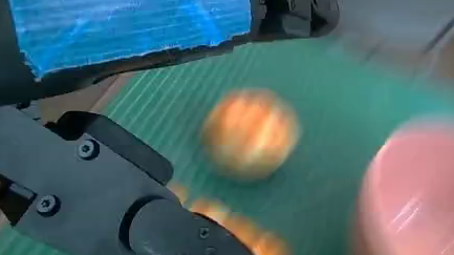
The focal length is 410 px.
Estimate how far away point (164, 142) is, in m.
0.339
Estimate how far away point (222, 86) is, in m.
0.399
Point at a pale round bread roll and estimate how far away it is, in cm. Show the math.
Location: (251, 129)
Endpoints: (219, 102), (282, 164)
Span in pixels = sqrt((282 - 219)^2 + (164 - 102)^2) = 88 px
Real span: about 7.2 cm
Depth = focal length * real span / span in pixels = 410 * 7.2 / 88 = 33.5 cm
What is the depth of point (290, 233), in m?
0.315
